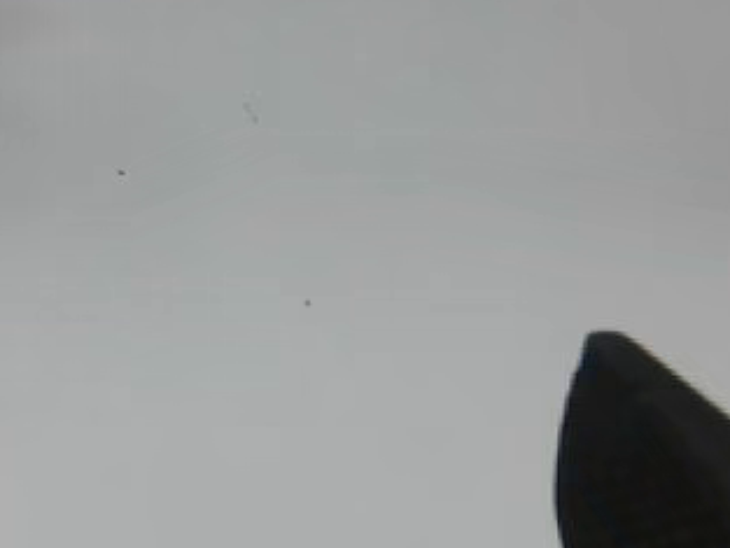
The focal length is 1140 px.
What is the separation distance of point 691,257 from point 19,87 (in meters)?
0.274

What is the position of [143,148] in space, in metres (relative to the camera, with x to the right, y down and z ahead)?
(-0.088, -0.050, 0.448)

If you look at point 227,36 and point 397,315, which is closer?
point 397,315

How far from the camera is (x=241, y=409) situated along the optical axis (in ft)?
1.268

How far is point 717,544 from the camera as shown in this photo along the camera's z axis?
9.2 centimetres

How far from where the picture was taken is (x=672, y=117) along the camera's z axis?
18.86 inches

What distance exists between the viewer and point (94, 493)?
367mm

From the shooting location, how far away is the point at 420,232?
434 millimetres

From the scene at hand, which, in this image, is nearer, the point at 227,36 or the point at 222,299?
the point at 222,299

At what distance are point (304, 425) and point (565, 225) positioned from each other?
5.17 inches

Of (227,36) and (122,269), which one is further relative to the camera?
(227,36)

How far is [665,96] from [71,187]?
0.247 metres

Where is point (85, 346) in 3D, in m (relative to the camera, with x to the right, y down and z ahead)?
(-0.098, 0.025, 0.396)

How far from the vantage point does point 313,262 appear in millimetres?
422

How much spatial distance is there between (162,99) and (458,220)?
0.132 m

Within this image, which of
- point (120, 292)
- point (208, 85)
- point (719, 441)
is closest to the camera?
point (719, 441)

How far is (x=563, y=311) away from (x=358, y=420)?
8.7cm

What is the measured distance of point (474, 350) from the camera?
0.405 meters

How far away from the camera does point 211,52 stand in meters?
0.479

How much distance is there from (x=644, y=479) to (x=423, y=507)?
0.272m

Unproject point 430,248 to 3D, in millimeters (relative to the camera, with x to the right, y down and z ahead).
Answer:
(24, -10, 429)

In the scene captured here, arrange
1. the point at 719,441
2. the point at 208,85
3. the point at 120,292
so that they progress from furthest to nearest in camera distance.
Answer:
the point at 208,85
the point at 120,292
the point at 719,441

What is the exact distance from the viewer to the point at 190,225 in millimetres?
428
